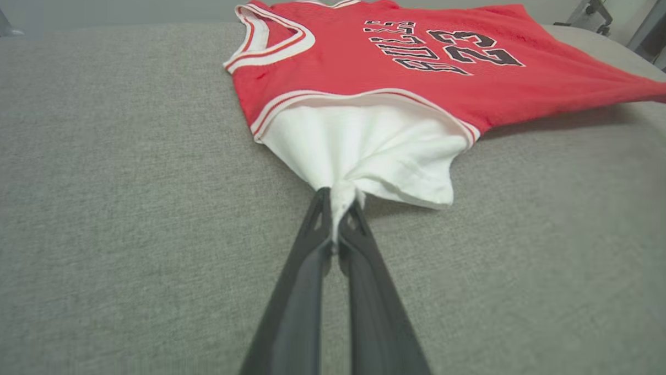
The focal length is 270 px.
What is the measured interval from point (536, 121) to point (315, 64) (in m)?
0.200

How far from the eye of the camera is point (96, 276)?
120mm

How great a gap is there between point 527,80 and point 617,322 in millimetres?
209

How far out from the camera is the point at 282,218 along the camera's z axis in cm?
14.9

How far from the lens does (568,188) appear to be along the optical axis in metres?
0.195

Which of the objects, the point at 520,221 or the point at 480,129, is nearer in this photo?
the point at 520,221

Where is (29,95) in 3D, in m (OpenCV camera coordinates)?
(-0.219, -0.066, 0.174)

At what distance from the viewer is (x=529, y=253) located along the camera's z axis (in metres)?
0.162

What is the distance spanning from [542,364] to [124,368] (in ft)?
0.632

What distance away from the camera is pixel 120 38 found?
23.0cm

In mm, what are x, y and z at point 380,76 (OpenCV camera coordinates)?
(40, -95, 226)

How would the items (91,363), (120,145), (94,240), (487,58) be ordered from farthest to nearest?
(487,58), (120,145), (94,240), (91,363)

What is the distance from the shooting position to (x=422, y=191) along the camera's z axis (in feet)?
0.503

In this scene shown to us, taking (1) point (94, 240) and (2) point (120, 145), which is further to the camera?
(2) point (120, 145)

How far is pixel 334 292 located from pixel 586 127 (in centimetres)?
28.1

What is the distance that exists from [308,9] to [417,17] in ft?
0.488

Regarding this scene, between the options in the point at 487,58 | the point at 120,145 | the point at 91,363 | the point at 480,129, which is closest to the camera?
the point at 91,363

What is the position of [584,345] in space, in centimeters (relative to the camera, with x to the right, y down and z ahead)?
(13.5, 8.5, 14.2)

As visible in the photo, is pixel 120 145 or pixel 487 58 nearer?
pixel 120 145

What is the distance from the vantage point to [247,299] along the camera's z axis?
127 mm

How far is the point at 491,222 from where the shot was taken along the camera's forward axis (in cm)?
16.8

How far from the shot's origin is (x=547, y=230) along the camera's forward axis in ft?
0.567

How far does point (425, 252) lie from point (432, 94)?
0.433ft
